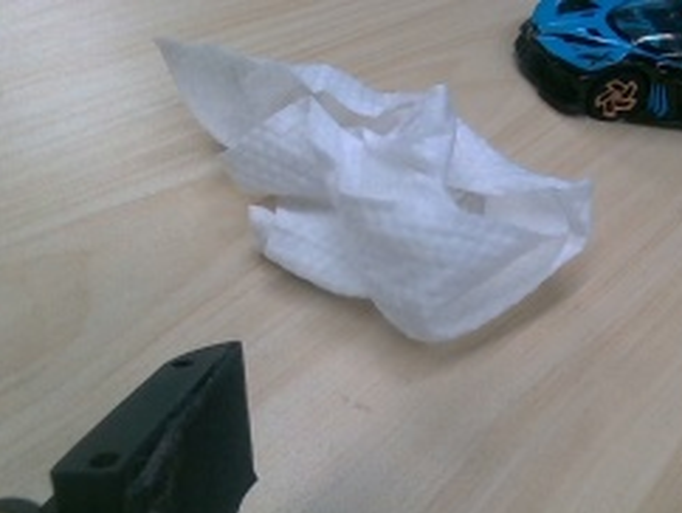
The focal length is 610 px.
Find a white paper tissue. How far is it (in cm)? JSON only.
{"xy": [412, 221], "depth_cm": 14.5}
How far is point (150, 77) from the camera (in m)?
0.204
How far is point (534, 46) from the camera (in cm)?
24.4
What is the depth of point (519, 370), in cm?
17.0
